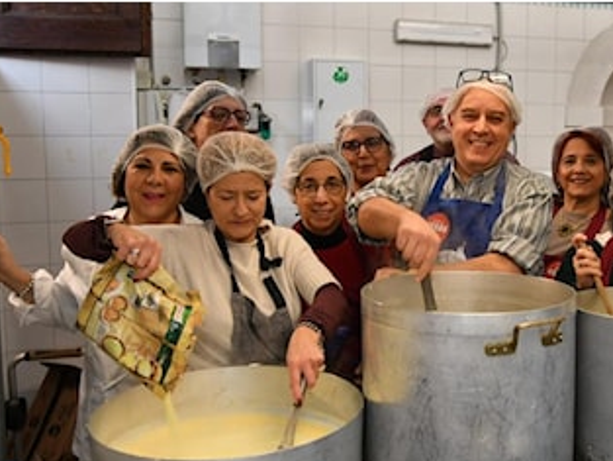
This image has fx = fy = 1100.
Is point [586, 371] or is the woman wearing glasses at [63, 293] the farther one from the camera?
The woman wearing glasses at [63, 293]
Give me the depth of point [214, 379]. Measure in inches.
89.6 inches
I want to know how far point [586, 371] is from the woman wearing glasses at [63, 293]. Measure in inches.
58.5 inches
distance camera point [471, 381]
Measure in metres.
2.040 metres
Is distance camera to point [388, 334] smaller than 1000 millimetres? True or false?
False
